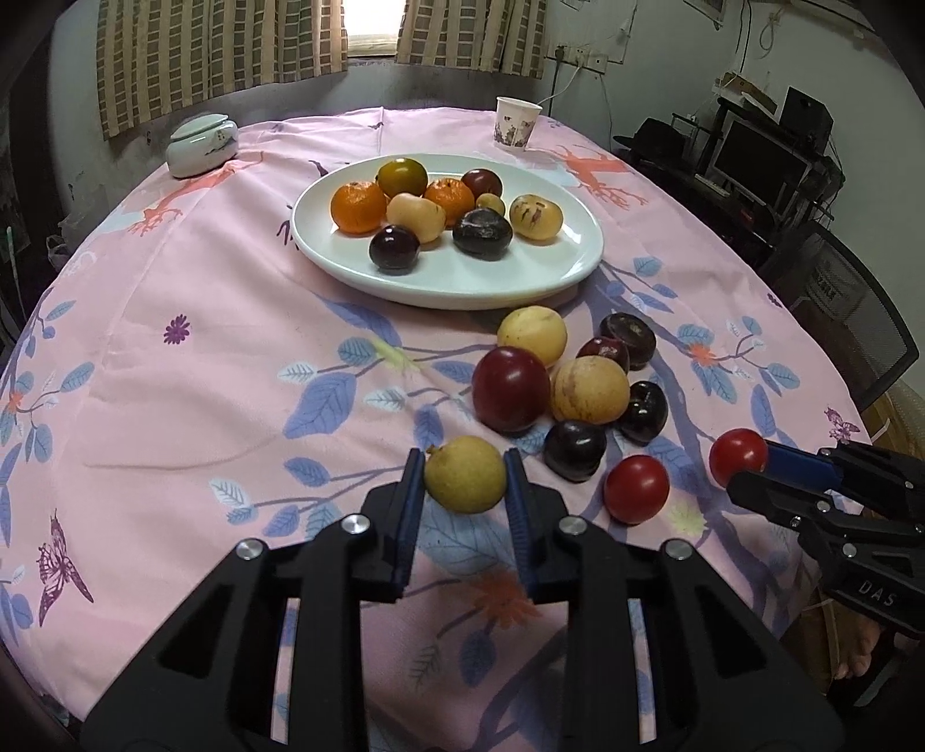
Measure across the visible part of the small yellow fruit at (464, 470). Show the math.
Real span ≈ 2.6 cm
Edges: (463, 435), (467, 515)
Span in the image = sqrt((467 - 463)^2 + (515 - 435)^2) = 80 px
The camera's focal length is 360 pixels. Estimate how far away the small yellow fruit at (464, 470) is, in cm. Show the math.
Distance from the camera = focal length * real span / span in the image = 360 * 2.6 / 80 = 11.7 cm
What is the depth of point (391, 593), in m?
0.066
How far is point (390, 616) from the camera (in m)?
0.108
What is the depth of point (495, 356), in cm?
16.7
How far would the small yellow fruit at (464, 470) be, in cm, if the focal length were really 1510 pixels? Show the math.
Distance from the camera = focal length * real span / span in the image = 1510 * 2.6 / 80 = 49.1 cm
